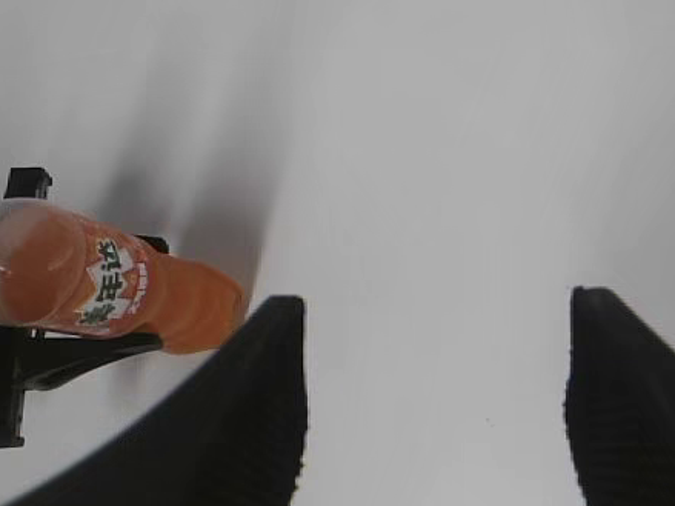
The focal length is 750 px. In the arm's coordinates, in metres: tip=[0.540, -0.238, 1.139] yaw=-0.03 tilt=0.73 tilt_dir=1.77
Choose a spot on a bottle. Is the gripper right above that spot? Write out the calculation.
Bottle: at (96, 282)
Spot straight below the gripper: (546, 396)
Error right in the image ≈ -0.213 m
Error up in the image ≈ 0.056 m
Image right, in the arm's axes = (cos(yaw), sin(yaw)) = (cos(-0.03), sin(-0.03)) = (1.000, -0.030)
Image up, in the arm's axes = (-sin(yaw), cos(yaw)) = (0.030, 1.000)
Move = error right × image right + error up × image up = -0.213 × (1.000, -0.030) + 0.056 × (0.030, 1.000) = (-0.211, 0.062) m
Target = tip + move = (0.540, -0.238) + (-0.211, 0.062) = (0.329, -0.176) m
Distance to move = √((-0.211)² + 0.062²) = 0.220 m
Lined up (within 0.02 m)? 0.220 ≥ 0.02, so no
